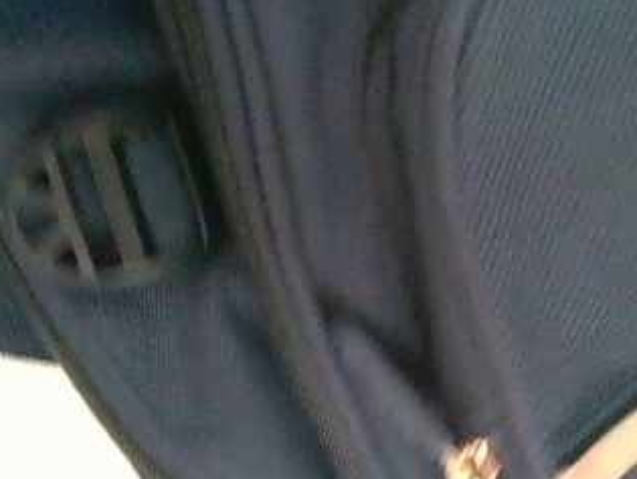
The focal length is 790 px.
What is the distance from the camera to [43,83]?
0.15 meters

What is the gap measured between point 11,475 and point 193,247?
2.79 inches

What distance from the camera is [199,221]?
0.15m

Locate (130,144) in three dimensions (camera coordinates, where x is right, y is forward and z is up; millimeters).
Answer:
(-33, 147, 17)

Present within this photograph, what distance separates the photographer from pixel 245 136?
0.14 m

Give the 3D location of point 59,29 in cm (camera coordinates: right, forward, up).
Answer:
(-4.6, 15.1, 3.7)

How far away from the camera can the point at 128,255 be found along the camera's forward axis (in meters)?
0.15

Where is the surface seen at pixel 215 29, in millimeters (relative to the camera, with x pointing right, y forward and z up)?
(-16, 134, 34)

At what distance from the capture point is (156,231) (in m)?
0.15

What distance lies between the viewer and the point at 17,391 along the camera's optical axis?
0.580ft

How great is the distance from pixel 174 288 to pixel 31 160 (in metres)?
0.03

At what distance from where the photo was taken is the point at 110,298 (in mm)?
152

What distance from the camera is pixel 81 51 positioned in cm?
15.1

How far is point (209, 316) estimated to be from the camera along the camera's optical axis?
0.503ft
